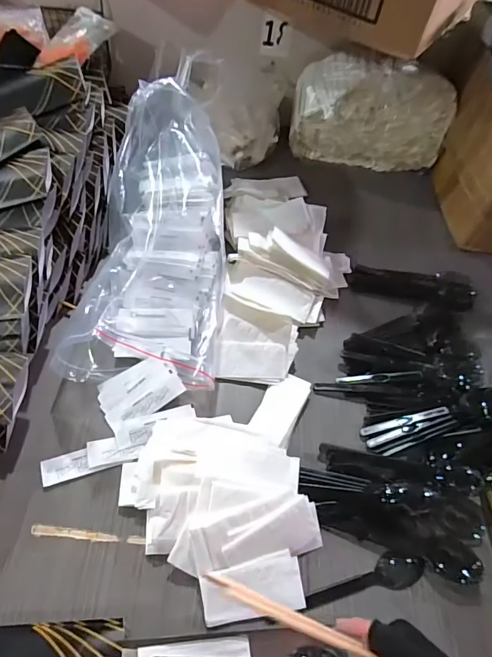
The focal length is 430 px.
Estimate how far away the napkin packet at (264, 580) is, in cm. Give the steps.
Edge pixels: (202, 598), (301, 578)
True size: about 9.5 cm
Size in pixels = sqrt((301 - 202)^2 + (598 - 578)^2) = 101 px
Distance = focal length * true size / size in pixels = 430 * 9.5 / 101 = 40.4 cm
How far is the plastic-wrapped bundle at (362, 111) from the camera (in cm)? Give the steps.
Edge pixels: (292, 109), (457, 109)
True size: about 28.0 cm
Size in pixels = 457 - 292 = 165 px
Distance = focal length * true size / size in pixels = 430 * 28.0 / 165 = 73.0 cm
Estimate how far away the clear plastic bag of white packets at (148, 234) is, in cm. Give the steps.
Edge pixels: (156, 80), (125, 369)
True size: about 36.9 cm
Size in pixels = sqrt((156 - 125)^2 + (369 - 80)^2) = 291 px
Distance = focal length * true size / size in pixels = 430 * 36.9 / 291 = 54.5 cm
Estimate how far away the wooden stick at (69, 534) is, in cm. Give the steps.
Edge pixels: (30, 529), (118, 538)
True size: about 8.7 cm
Size in pixels = sqrt((118 - 30)^2 + (538 - 529)^2) = 88 px
Distance = focal length * true size / size in pixels = 430 * 8.7 / 88 = 42.5 cm
